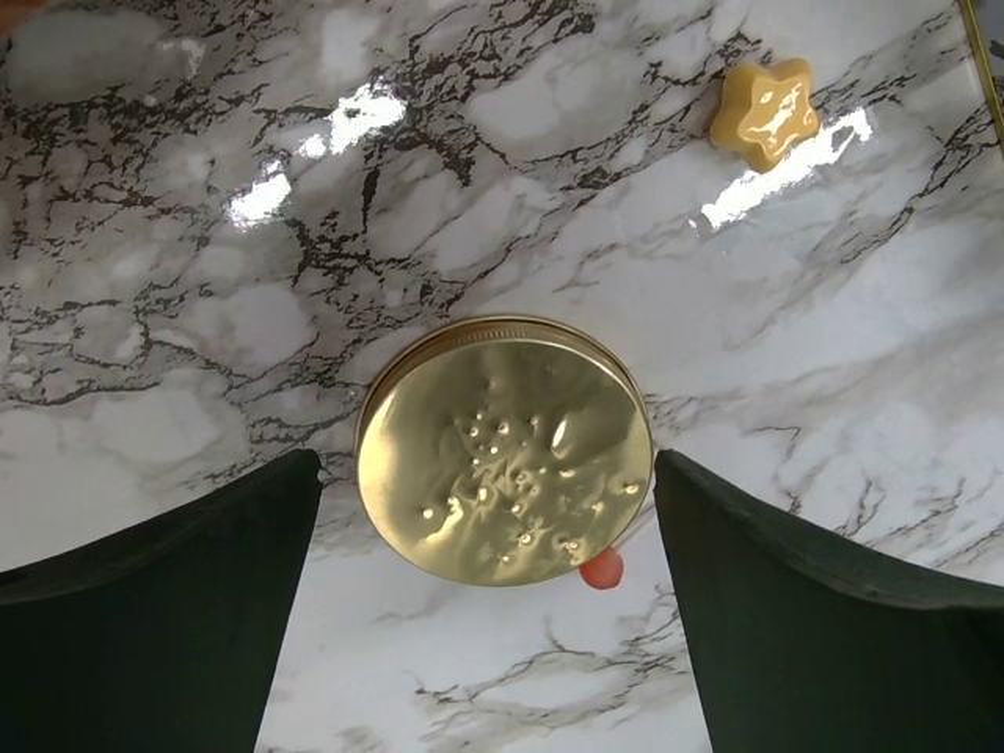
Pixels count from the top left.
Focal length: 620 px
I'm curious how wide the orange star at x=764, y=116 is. Roughly 21 mm.
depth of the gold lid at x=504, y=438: Roughly 165 mm.
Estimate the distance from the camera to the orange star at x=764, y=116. Roughly 131 mm.
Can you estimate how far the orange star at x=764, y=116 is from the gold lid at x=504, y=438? Roughly 98 mm.
